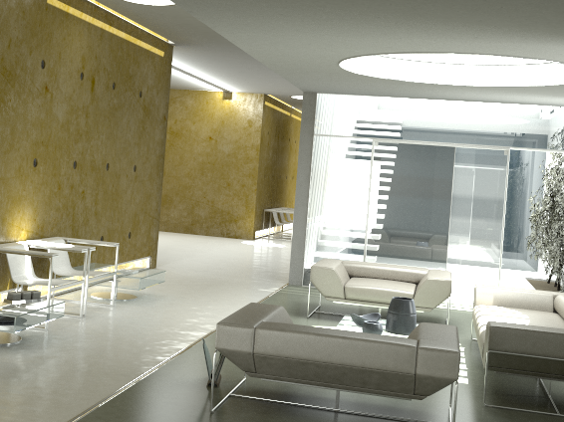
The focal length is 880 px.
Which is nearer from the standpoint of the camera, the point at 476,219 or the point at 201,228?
the point at 476,219

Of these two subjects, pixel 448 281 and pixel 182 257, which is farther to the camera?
pixel 182 257

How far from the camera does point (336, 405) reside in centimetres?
594

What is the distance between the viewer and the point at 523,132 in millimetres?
11838

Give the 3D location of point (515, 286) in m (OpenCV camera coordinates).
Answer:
(3.79, 1.21, 14.82)

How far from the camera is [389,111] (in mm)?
12135

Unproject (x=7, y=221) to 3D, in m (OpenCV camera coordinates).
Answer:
(-2.62, 0.10, 8.31)

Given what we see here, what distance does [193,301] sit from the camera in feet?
33.2

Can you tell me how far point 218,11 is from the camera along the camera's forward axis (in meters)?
6.49

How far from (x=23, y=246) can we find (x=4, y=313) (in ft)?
5.51

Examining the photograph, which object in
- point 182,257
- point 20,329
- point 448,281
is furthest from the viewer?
point 182,257

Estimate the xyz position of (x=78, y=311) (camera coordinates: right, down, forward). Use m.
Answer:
(-2.04, 1.00, 8.80)

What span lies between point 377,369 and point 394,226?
22.5ft

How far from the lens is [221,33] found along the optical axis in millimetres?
7539

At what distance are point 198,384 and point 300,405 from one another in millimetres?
771

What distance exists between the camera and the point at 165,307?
953 centimetres

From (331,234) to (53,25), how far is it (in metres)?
5.10

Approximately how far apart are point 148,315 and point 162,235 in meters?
10.3

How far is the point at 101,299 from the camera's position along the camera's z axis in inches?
381

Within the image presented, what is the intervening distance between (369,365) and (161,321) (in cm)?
365

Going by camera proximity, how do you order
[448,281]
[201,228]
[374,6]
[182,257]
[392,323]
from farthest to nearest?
[201,228] → [182,257] → [448,281] → [392,323] → [374,6]

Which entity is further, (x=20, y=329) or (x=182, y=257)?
(x=182, y=257)

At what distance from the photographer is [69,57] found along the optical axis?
9.33 meters
